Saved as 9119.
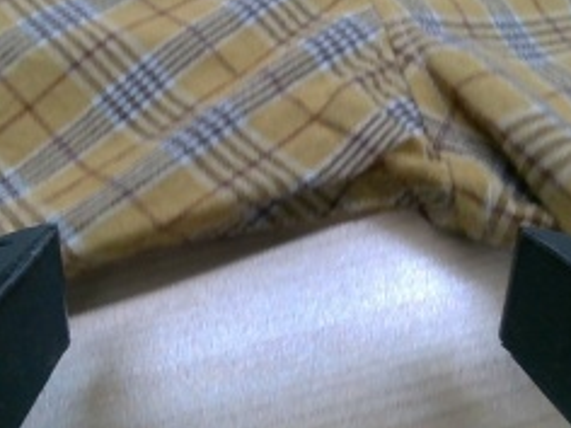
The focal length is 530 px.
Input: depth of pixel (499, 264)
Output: Around 12.7cm
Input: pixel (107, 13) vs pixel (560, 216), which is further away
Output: Pixel (107, 13)
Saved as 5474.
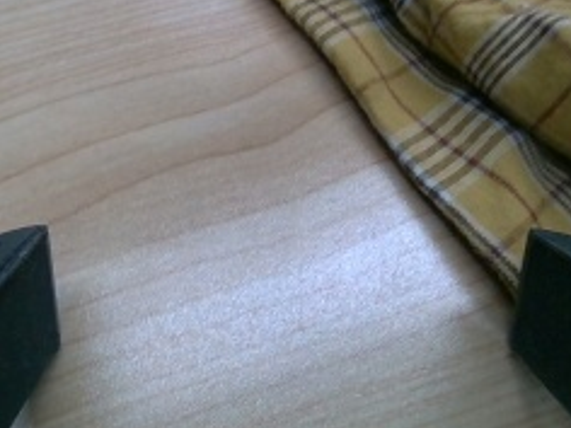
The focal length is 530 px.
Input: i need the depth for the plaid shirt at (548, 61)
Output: Around 11.2cm
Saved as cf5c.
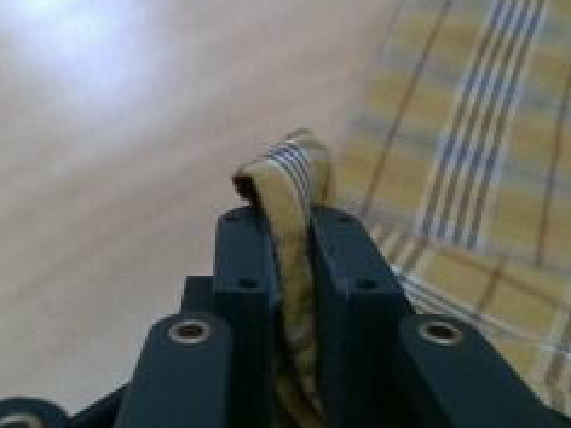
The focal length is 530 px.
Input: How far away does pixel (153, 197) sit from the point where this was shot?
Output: Around 17.3cm
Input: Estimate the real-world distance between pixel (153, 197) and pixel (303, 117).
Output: Around 6.1cm
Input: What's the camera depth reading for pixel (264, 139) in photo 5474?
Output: Around 12.2cm
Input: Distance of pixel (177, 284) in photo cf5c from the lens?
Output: Around 15.4cm
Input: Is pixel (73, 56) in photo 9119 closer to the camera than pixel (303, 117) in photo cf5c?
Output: Yes
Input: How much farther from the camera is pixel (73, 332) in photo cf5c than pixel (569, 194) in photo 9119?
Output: 2.6cm
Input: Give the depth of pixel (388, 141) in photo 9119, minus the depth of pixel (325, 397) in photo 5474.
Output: 3.1cm
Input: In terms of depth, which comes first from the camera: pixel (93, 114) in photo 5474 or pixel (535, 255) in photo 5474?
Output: Pixel (535, 255) in photo 5474
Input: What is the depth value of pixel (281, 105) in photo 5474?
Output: Around 12.7cm
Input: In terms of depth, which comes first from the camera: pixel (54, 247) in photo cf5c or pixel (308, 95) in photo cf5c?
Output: Pixel (54, 247) in photo cf5c
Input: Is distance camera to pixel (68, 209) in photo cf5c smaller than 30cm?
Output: Yes
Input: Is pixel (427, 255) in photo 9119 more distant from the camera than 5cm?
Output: Yes
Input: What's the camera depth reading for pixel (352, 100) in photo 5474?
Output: Around 12.9cm
